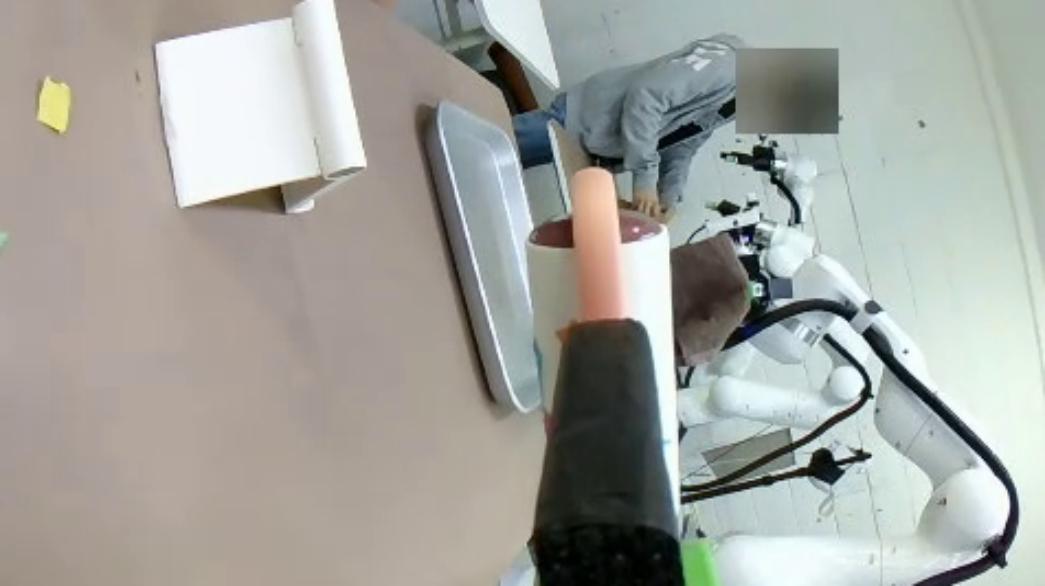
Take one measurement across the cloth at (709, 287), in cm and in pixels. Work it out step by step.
Physical size ≈ 13.6 cm
Endpoints: (706, 241), (714, 355)
Size in the image = sqrt((714 - 706)^2 + (355 - 241)^2) = 114 px
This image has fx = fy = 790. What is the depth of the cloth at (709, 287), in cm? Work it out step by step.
Depth = focal length * physical size / size in the image = 790 * 13.6 / 114 = 94.2 cm
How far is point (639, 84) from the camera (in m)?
2.352
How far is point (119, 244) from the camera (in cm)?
33.4
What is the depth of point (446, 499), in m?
0.678
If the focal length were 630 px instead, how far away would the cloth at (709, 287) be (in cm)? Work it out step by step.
Depth = focal length * physical size / size in the image = 630 * 13.6 / 114 = 75.2 cm
